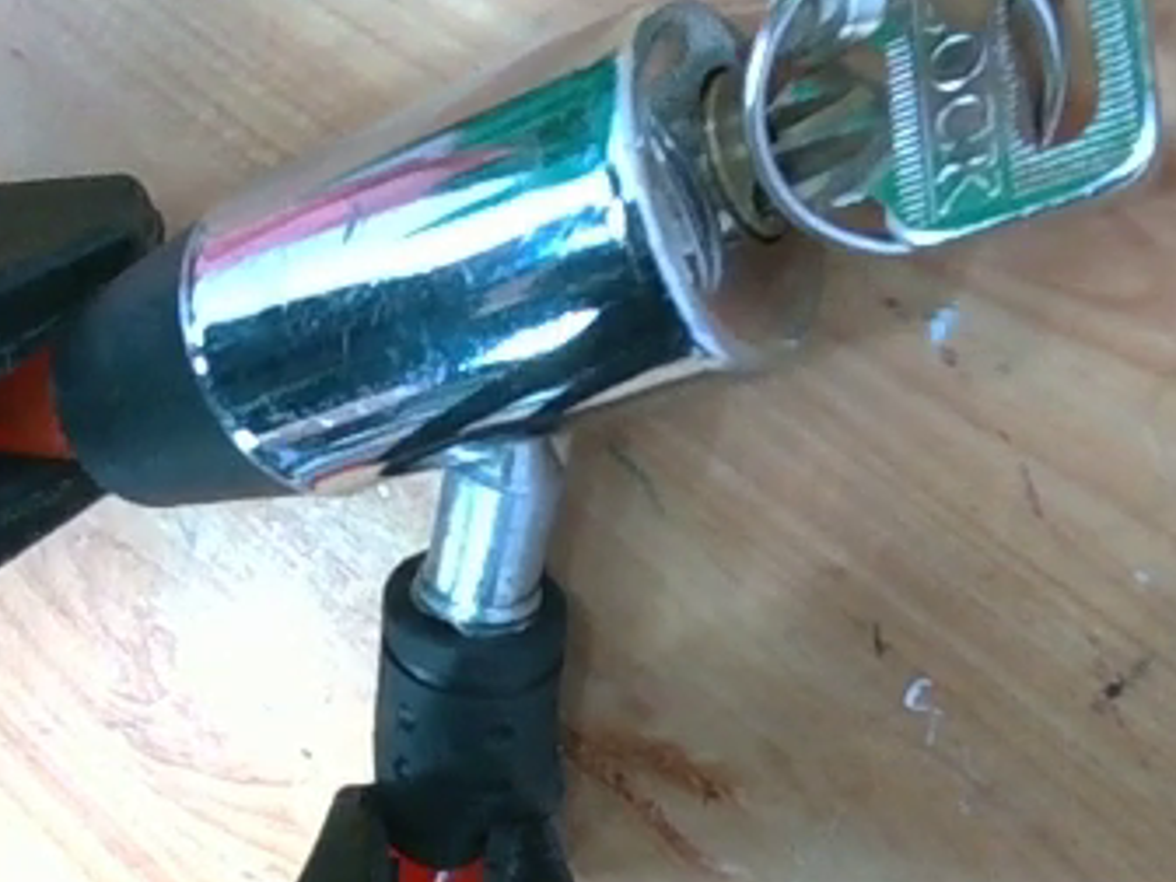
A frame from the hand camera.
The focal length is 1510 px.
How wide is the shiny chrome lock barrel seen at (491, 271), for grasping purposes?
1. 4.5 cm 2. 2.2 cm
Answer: 2.
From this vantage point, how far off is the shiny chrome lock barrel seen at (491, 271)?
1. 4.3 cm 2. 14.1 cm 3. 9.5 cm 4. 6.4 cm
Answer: 3.
